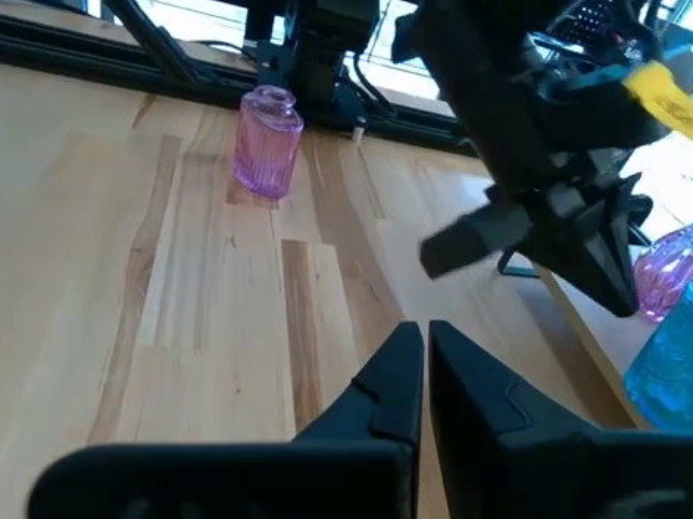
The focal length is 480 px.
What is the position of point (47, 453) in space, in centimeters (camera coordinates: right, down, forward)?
(-13.5, 8.8, 22.3)

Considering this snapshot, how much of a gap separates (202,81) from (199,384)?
1.223 ft

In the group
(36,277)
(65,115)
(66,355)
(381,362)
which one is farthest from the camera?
(65,115)

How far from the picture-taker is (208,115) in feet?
1.688

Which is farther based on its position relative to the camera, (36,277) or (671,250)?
(671,250)

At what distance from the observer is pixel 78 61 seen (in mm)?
493

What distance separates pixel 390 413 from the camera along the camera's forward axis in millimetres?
64

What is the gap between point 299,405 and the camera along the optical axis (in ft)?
0.901

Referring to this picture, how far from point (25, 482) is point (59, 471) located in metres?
0.225

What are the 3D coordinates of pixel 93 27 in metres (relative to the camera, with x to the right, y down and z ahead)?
(-0.297, -0.274, 0.580)

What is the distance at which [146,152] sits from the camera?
433mm

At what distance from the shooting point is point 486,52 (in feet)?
0.811

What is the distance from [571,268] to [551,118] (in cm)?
8.7

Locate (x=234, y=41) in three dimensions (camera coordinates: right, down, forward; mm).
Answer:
(-160, -314, 700)

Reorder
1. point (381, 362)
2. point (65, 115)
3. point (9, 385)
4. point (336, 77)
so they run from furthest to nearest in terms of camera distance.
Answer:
1. point (336, 77)
2. point (65, 115)
3. point (9, 385)
4. point (381, 362)

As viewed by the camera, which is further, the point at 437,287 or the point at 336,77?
the point at 336,77

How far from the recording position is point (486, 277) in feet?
1.391

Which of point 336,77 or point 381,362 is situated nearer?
point 381,362

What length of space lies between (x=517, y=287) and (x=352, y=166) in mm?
213

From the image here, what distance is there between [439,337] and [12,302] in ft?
0.914

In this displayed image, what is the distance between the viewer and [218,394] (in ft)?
0.877

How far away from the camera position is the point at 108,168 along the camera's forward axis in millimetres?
399

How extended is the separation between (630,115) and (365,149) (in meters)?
0.371
